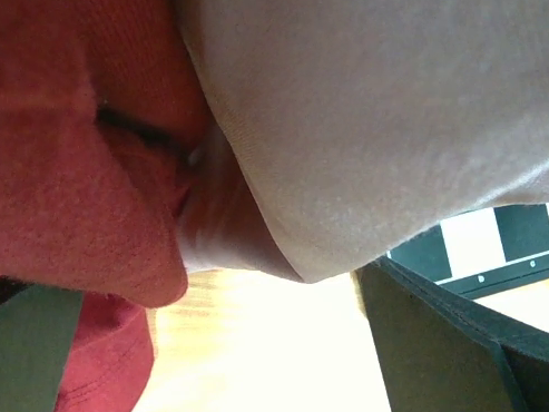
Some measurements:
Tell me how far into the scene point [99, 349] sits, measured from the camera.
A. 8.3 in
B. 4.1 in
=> A.
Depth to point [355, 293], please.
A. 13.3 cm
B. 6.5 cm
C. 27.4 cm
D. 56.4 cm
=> C.
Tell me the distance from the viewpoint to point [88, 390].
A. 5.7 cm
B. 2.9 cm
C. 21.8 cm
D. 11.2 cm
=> C.
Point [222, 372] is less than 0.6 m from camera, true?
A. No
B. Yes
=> B.
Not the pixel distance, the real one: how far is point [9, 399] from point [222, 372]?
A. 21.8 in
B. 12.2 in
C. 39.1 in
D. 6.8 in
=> D.
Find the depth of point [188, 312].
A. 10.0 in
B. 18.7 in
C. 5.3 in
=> A.
